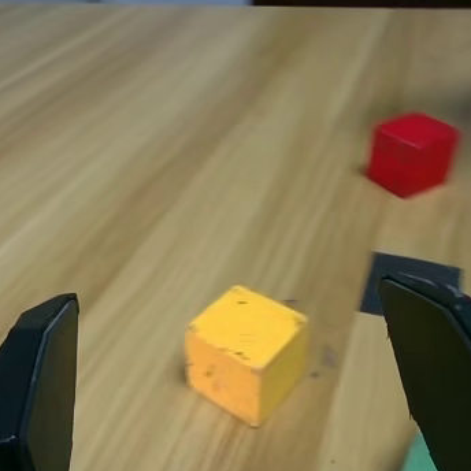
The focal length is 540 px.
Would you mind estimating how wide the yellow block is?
5.6 cm
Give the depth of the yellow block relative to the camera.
21.9 cm
